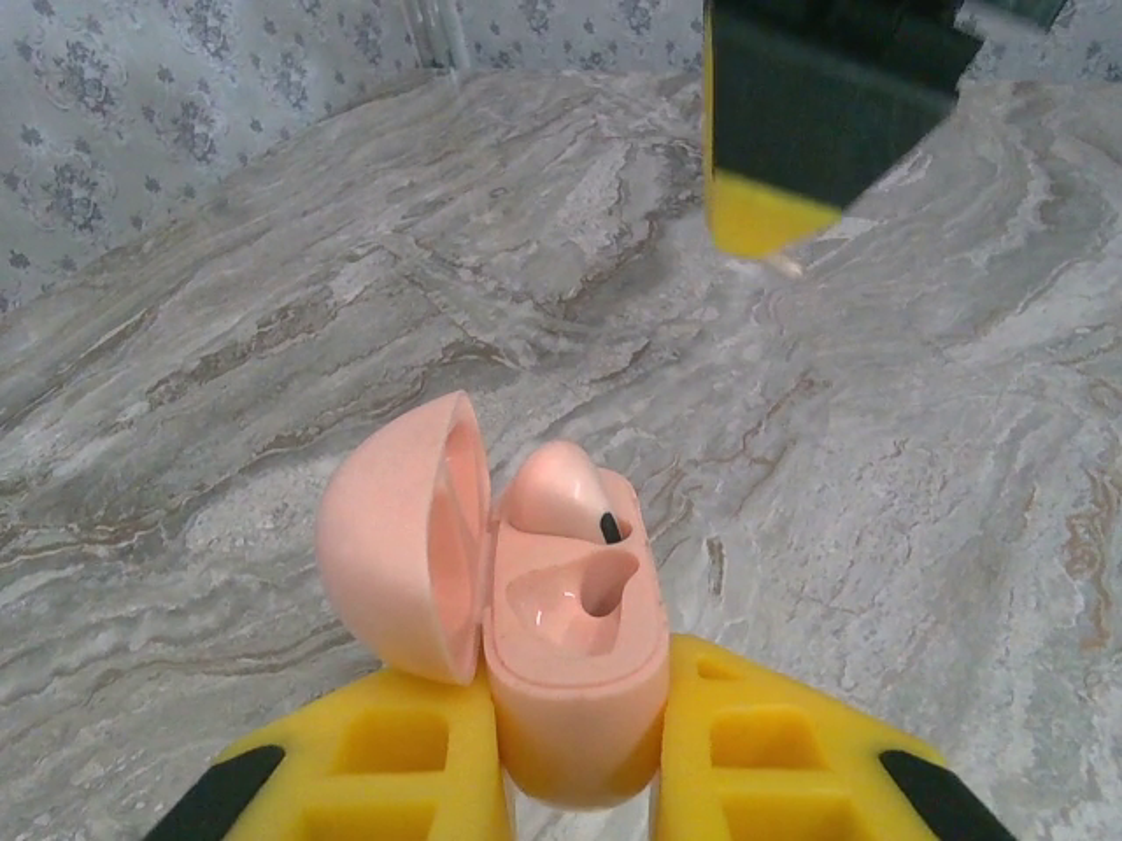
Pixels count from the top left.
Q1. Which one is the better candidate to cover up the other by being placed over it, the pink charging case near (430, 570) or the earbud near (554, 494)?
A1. the pink charging case

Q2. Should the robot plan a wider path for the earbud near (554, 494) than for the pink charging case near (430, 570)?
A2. no

